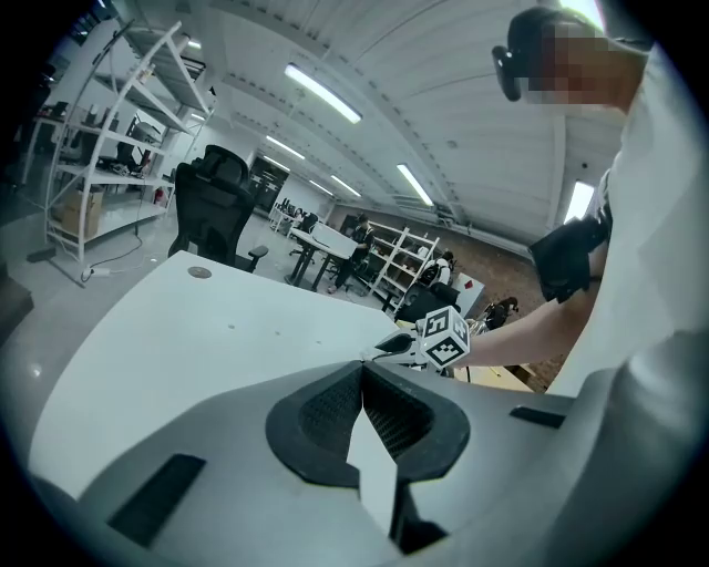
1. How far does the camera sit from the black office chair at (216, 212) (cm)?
~62.1 cm
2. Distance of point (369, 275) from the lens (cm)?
~436.4 cm
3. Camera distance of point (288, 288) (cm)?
~50.8 cm
